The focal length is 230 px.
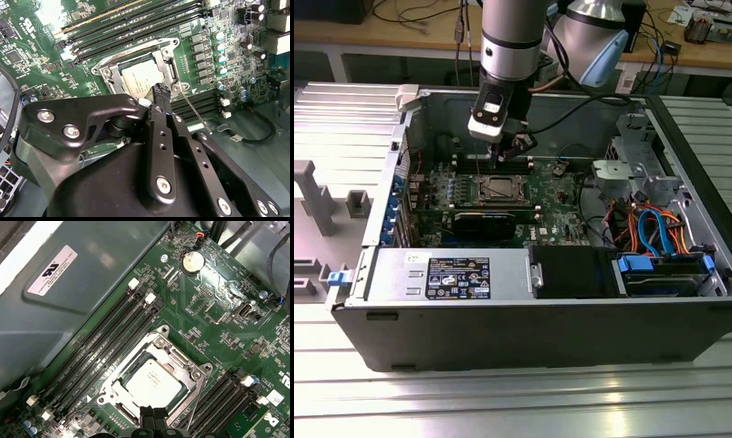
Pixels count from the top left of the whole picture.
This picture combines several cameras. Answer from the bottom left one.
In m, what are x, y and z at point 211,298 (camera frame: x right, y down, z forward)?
(0.064, -0.030, 0.219)

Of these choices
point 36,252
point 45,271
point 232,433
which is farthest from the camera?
point 232,433

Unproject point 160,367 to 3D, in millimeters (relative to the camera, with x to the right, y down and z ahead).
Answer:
(15, 36, 212)

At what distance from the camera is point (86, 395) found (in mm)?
224

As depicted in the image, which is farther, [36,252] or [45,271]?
[45,271]

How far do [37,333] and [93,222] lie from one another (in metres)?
0.086

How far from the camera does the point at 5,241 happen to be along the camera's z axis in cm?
7.4

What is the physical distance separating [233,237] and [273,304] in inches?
3.19

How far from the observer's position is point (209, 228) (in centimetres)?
23.2

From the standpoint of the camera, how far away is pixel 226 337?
0.218 meters

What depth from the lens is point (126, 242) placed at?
16.7 cm

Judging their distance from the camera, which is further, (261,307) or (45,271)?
(261,307)

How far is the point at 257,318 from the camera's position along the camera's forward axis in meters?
0.210

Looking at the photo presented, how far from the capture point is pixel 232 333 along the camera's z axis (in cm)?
21.8

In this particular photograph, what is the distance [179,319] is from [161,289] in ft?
0.111

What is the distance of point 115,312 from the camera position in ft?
0.722

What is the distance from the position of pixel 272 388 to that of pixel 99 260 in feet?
0.643
